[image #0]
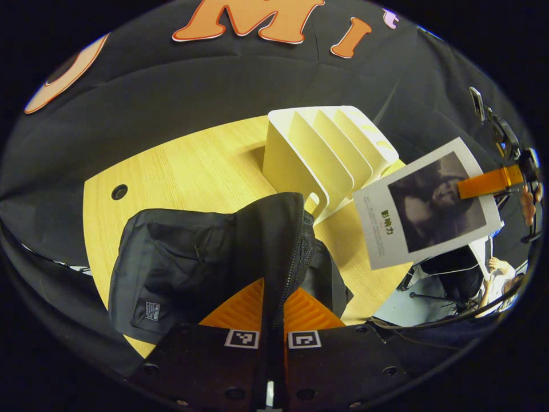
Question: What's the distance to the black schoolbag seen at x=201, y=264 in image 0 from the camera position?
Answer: It's 31 cm away.

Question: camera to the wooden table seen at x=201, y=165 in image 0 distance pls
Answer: Approximately 49 cm.

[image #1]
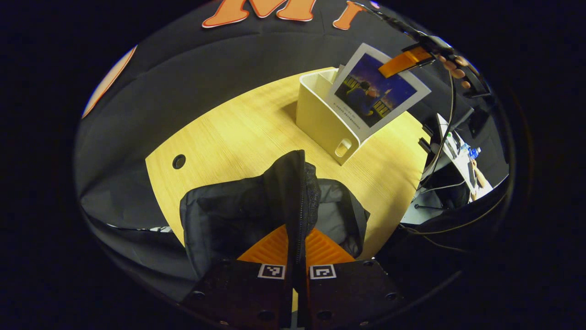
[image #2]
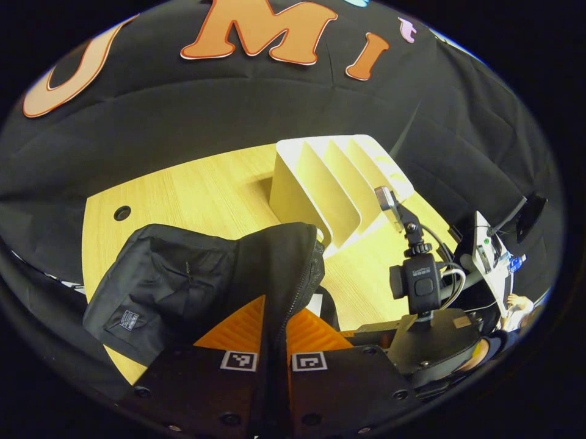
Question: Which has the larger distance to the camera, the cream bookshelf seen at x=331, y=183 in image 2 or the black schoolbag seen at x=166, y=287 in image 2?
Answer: The cream bookshelf sits farther back.

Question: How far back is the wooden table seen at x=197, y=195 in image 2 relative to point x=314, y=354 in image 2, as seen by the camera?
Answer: Just about 43 cm.

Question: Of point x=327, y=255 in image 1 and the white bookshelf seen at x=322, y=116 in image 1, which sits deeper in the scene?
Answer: Looks like the white bookshelf seen at x=322, y=116 in image 1.

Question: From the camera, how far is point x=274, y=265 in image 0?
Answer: Its depth is about 12 cm.

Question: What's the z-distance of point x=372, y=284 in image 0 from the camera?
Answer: It's roughly 38 cm from the lens.

